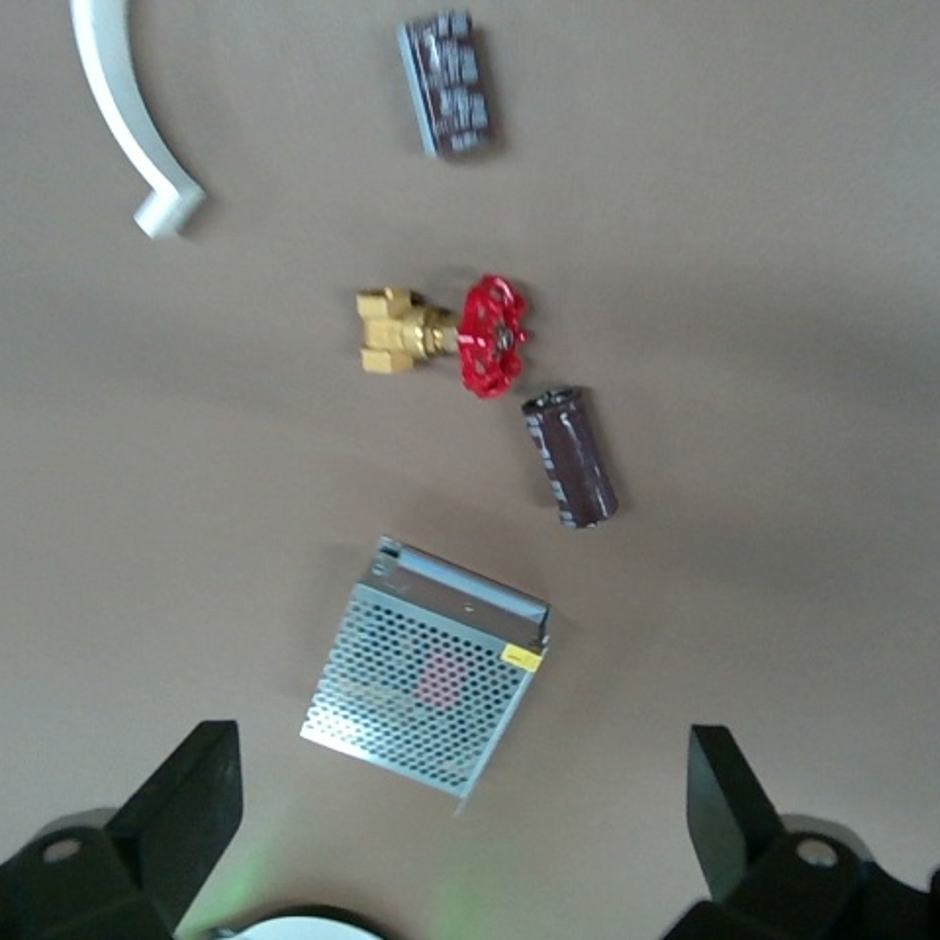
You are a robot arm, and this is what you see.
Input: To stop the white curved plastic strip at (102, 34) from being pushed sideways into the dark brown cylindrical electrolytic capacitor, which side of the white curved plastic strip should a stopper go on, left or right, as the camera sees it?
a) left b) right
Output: b
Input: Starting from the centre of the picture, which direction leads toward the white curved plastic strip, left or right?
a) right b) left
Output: b
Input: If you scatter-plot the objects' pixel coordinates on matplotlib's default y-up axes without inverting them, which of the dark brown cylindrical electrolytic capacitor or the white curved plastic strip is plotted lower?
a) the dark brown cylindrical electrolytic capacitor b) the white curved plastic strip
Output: b
